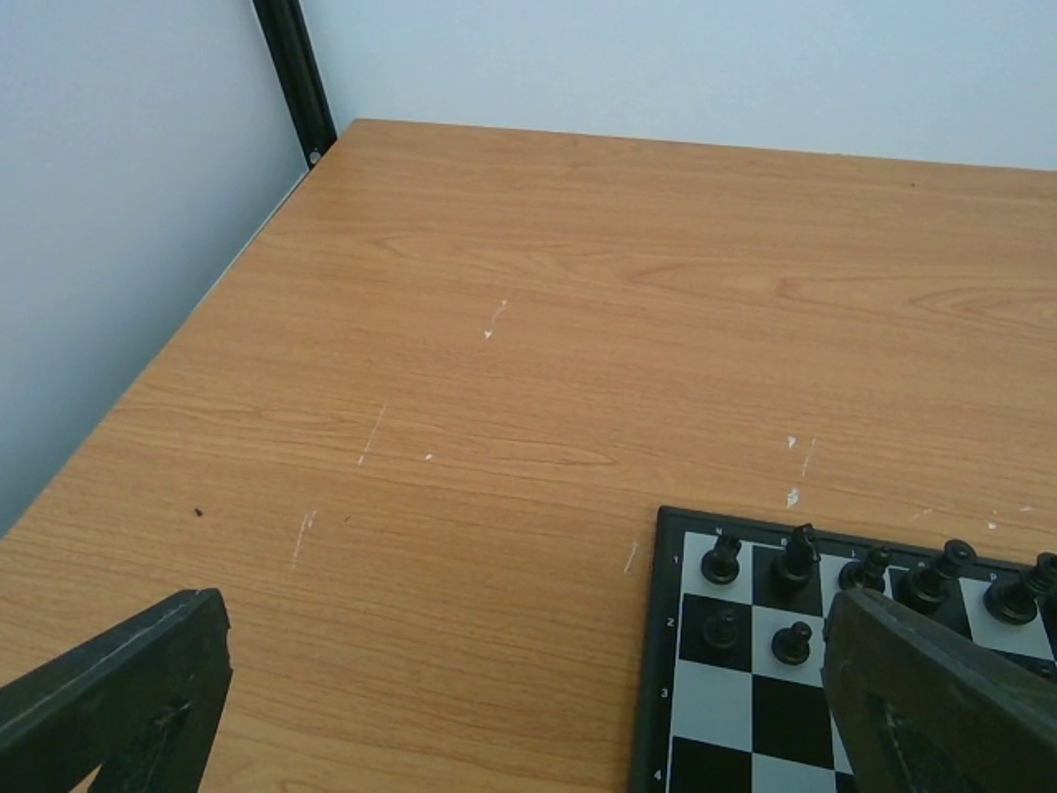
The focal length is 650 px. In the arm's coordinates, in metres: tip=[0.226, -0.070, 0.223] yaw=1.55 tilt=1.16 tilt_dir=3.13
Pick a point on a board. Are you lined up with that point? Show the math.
Board: at (735, 719)
Where the gripper would land if lowered vertically: below the picture
Offset right in the picture: about 0.083 m
Offset up in the picture: about 0.041 m
Picture right, in the arm's axes = (cos(yaw), sin(yaw)) = (cos(1.55), sin(1.55)) = (0.021, 1.000)
Picture up, in the arm's axes = (-sin(yaw), cos(yaw)) = (-1.000, 0.021)
Move = offset right * picture right + offset up * picture up = 0.083 * (0.021, 1.000) + 0.041 * (-1.000, 0.021) = (-0.039, 0.084) m
New position = tip + move = (0.226, -0.070) + (-0.039, 0.084) = (0.187, 0.014) m
Length of the move = sqrt((-0.039)^2 + 0.084^2) = 0.093 m
Lined up (within 0.02 m)? 0.093 >= 0.02, so no
